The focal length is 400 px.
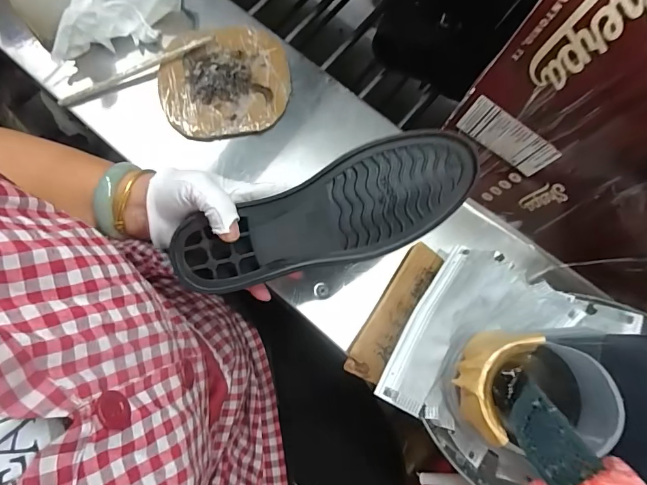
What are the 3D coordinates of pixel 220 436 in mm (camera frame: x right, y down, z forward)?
(-116, 217, 439)

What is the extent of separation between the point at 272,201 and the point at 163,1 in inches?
12.75

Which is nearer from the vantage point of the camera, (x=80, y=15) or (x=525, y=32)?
(x=525, y=32)

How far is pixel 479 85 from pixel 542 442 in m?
0.270

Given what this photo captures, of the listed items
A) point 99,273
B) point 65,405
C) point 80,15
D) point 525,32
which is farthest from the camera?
point 80,15

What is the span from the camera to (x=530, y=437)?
29.6 cm

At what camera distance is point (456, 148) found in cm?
32.7

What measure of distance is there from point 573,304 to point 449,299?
0.117 metres

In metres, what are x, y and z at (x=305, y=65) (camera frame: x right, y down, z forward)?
(-0.024, -0.224, 0.509)

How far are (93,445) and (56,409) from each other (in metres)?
0.034

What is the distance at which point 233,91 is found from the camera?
1.515 ft

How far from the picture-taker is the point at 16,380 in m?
0.195

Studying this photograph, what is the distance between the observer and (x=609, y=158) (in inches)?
12.52

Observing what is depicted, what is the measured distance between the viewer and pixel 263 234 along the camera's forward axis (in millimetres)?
319

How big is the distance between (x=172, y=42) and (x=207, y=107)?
0.351 feet

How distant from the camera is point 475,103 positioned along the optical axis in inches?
14.02

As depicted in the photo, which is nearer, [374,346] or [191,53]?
[374,346]

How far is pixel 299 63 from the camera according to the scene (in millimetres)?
508

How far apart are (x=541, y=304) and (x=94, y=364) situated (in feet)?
1.226

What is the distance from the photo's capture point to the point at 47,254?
22.7cm

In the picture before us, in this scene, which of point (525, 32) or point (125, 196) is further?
point (125, 196)

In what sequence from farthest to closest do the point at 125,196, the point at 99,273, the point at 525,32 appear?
the point at 125,196, the point at 525,32, the point at 99,273

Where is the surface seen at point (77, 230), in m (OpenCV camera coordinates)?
(-0.172, -0.008, 0.265)
